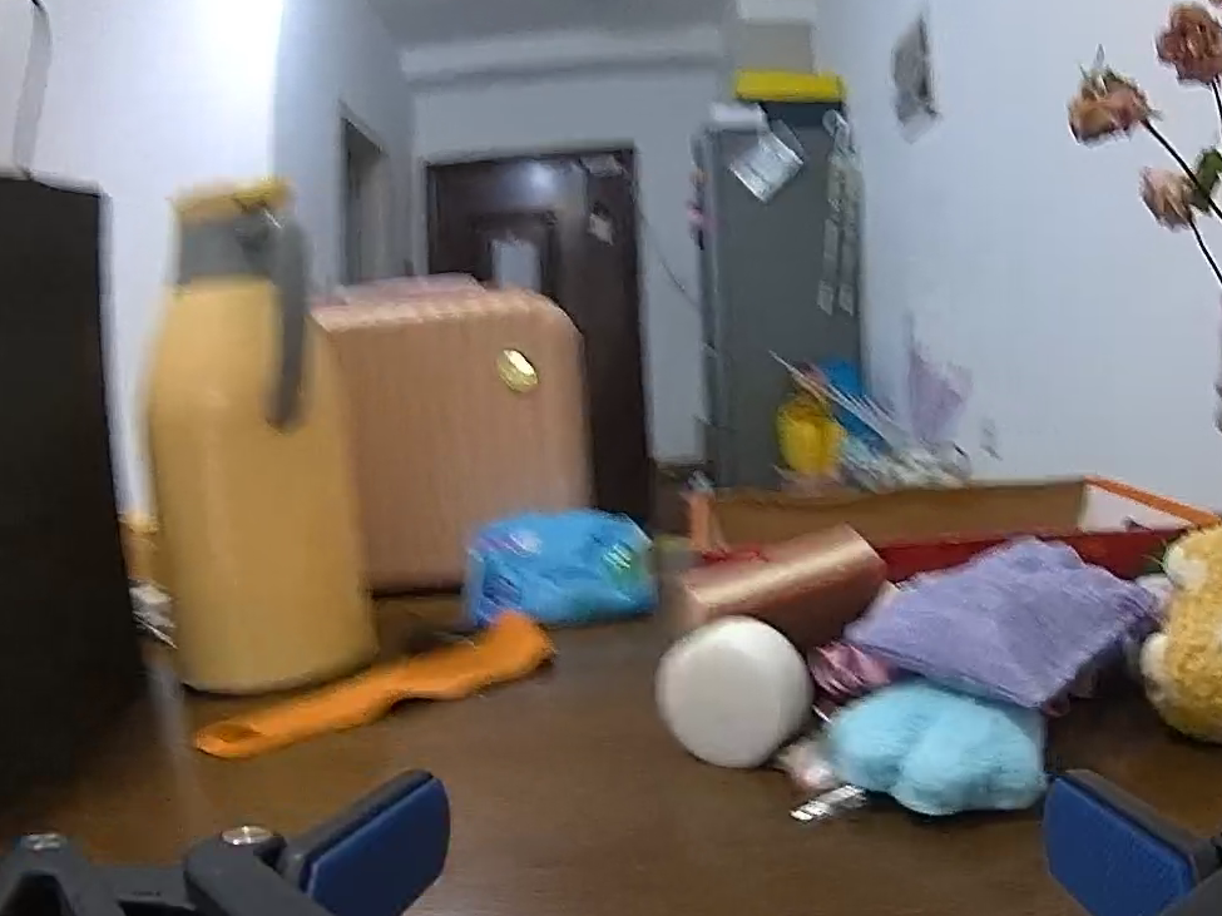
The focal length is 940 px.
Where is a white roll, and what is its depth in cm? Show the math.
Pixel: (733, 692)
Edge pixels: (679, 744), (786, 637)
Apparent span = √((786 − 679)² + (744 − 637)²) = 151 px
Real span ≈ 6.7 cm
Depth = focal length × real span / apparent span = 940 × 6.7 / 151 = 41.7 cm
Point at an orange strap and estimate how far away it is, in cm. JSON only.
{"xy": [380, 692], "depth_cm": 49.5}
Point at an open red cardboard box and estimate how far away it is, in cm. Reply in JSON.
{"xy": [956, 510], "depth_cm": 74.0}
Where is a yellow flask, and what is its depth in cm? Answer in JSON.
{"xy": [248, 454], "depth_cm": 48.3}
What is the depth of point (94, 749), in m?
0.413
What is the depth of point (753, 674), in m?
0.388
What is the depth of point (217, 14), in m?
2.348
